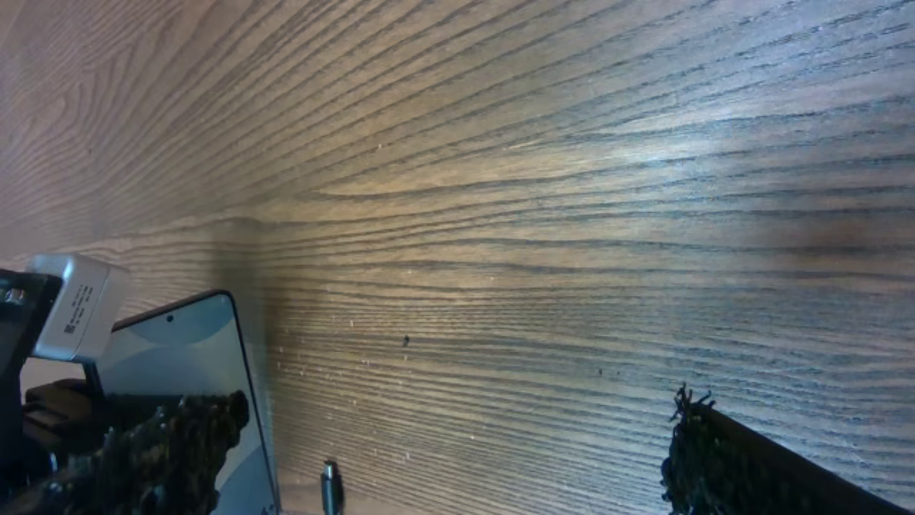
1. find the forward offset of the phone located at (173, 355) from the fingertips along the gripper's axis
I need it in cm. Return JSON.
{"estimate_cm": 11.5}
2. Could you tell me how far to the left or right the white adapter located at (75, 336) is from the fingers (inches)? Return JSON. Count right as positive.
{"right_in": -6.1}
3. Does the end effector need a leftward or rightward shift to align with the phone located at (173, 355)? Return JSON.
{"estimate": "left"}
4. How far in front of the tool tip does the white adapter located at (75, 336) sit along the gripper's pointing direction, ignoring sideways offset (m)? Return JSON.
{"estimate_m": 0.084}
